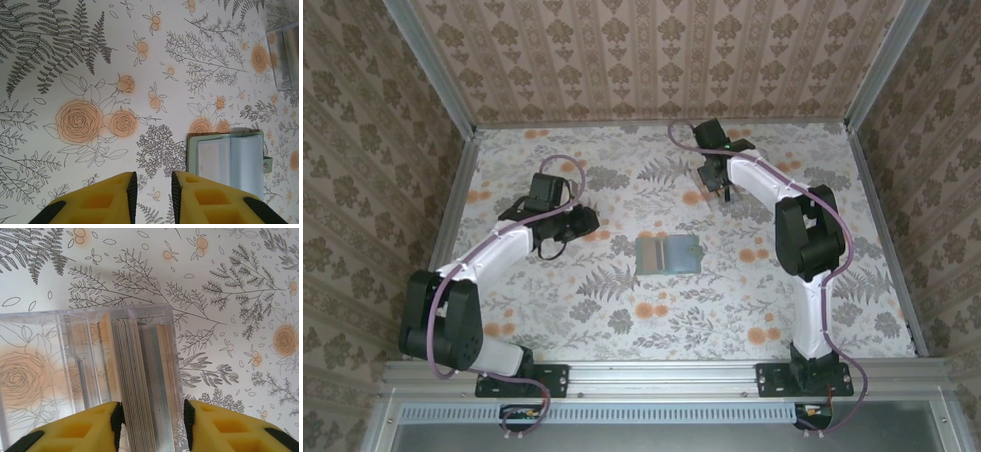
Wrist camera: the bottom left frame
Looking at this photo, would you say the point at (169,290) is nearer to the camera than the credit cards at (140,377)?
A) No B) Yes
A

Need depth of the point at (65,394) from the camera.
A) 5.7 inches B) 2.6 inches C) 1.2 inches D) 0.6 inches
A

How far from the point at (239,236) is the credit cards at (140,377)?
A) 3.8 inches B) 5.5 inches C) 7.9 inches D) 11.3 inches
C

Is the camera closer to the point at (186,390) than to the point at (66,274)?
A) Yes B) No
B

